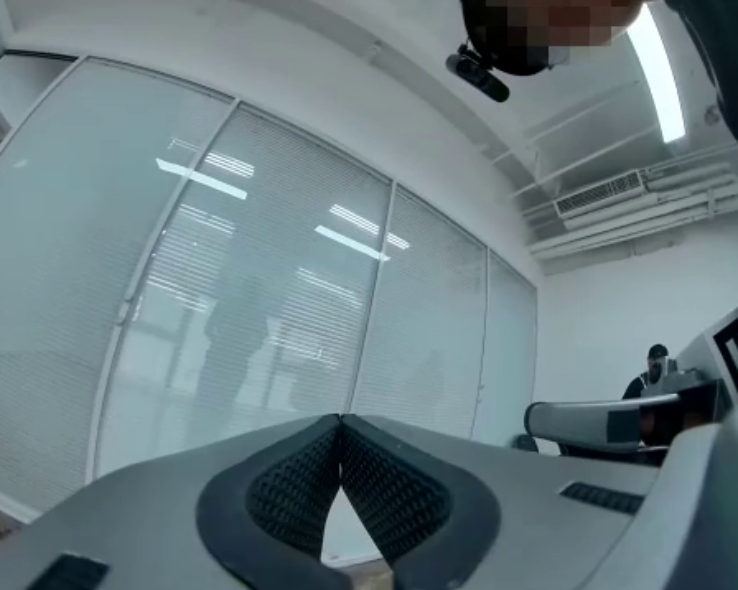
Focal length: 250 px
(1) The point at (x=178, y=277) — depth?
Solution: 31.9 inches
(2) How much distance separates the camera from the point at (x=356, y=327)?
Solution: 48.1 inches
(3) Of the point at (x=208, y=142) and the point at (x=448, y=183), which sits deeper in the scene?
Solution: the point at (x=448, y=183)
